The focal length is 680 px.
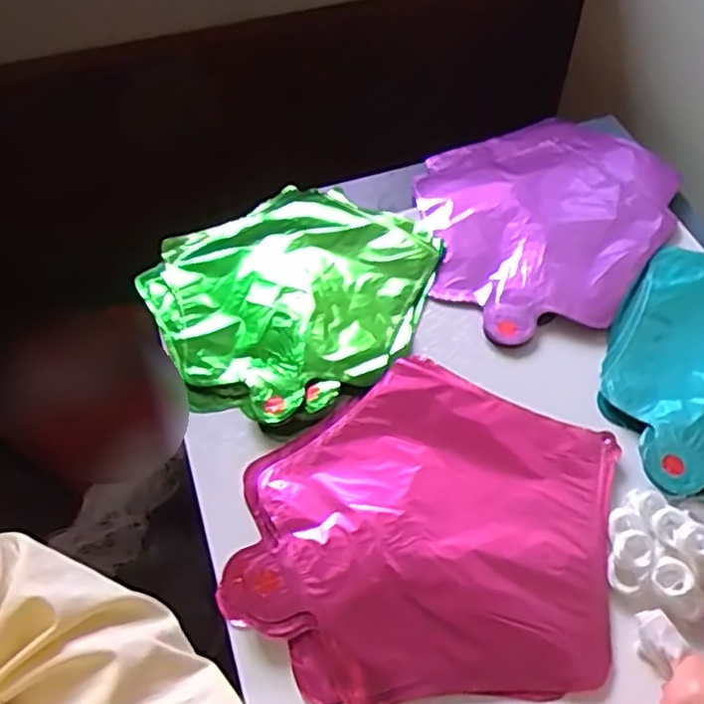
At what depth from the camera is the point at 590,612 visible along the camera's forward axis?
436mm

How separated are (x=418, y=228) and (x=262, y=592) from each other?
1.160 ft

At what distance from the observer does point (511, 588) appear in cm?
44.4

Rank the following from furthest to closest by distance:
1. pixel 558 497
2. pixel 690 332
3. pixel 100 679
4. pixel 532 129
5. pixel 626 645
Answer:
pixel 532 129 → pixel 690 332 → pixel 558 497 → pixel 626 645 → pixel 100 679

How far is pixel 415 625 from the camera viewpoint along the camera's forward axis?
43.5cm

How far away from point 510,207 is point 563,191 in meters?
0.055

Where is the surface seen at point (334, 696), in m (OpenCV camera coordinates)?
(-0.011, 0.212, 0.420)

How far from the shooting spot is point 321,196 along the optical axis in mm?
690

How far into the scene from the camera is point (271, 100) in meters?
1.080

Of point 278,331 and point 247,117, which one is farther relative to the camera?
point 247,117

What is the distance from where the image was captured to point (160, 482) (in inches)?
40.54

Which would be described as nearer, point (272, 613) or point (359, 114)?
point (272, 613)

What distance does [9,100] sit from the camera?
0.957 metres

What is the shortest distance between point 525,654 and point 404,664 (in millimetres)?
76

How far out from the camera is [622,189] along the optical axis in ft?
2.156

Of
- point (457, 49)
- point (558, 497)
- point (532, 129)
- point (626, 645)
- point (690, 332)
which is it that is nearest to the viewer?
point (626, 645)

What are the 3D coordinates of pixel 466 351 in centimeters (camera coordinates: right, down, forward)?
(9.5, 0.0, 56.6)

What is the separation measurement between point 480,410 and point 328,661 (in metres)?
0.211

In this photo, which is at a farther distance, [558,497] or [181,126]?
[181,126]

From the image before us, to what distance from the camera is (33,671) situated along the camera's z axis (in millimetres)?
360

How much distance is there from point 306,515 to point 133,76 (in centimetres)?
77.0

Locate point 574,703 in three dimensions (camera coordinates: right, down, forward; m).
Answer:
(0.135, 0.213, 0.414)

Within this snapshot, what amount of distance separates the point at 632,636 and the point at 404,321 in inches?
11.28
